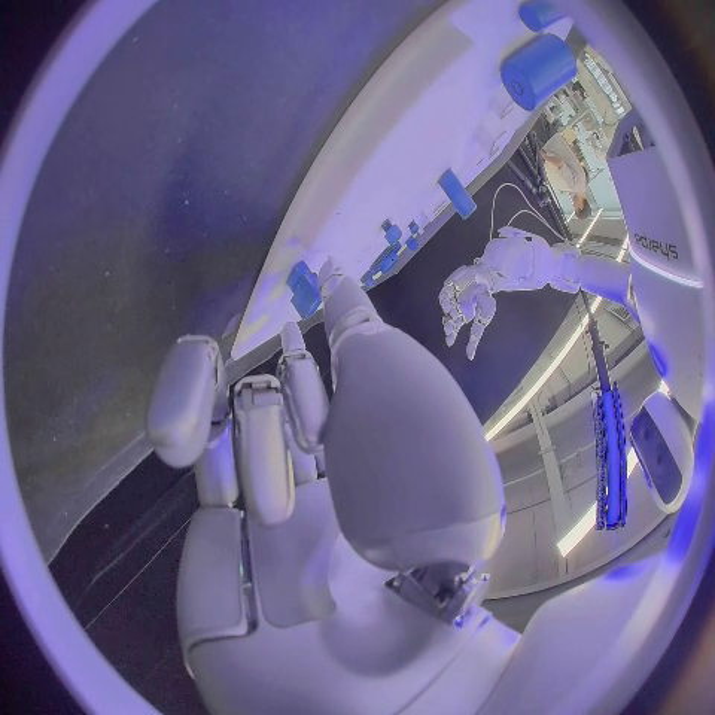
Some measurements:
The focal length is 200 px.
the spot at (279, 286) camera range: 127 mm
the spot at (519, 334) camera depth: 1046 mm
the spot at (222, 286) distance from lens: 85 mm
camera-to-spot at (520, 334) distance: 1043 mm
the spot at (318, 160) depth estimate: 67 mm
